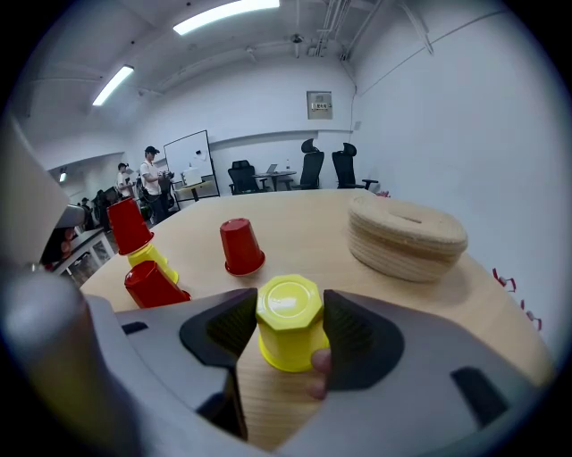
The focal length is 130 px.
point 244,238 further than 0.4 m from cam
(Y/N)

N

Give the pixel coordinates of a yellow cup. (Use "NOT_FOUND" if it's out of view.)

288,321

